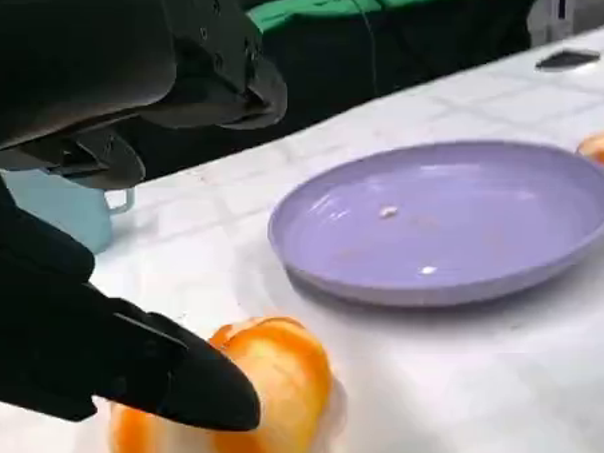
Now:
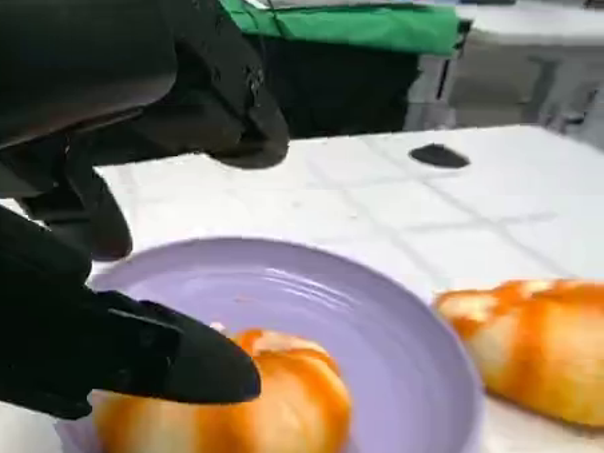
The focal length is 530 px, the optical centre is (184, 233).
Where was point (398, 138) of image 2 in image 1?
[520, 58]
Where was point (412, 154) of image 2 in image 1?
[538, 66]
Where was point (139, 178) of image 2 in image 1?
[291, 145]
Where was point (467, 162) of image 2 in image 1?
[595, 56]
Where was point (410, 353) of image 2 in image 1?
[559, 188]
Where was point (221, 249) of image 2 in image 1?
[378, 162]
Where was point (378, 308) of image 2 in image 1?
[523, 167]
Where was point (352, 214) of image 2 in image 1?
[486, 122]
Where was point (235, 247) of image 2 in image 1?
[389, 159]
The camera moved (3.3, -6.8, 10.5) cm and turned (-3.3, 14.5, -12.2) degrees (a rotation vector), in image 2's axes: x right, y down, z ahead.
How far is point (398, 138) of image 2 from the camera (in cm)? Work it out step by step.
In image 1: (520, 58)
Lens distortion: small
Corrected for the turn = (520, 58) rotated by (3.3, -14.5, 12.2) degrees = (387, 101)
Parallax in y = 101 - 138 = -37 px
Pixels from centre = 101 - 233 = -132 px
Depth = (focal length × move down - pixels from centre × move ahead) / parallax = (530 × (-6.8) - (-132) × 10.5) / (-37) = (-3604 - (-1386)) / (-37) = -2218 / (-37) = 59.9 cm
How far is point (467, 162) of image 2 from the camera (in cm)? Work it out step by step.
In image 1: (595, 56)
Lens distortion: too large to triangulate
Depth ≈ 53.8 cm
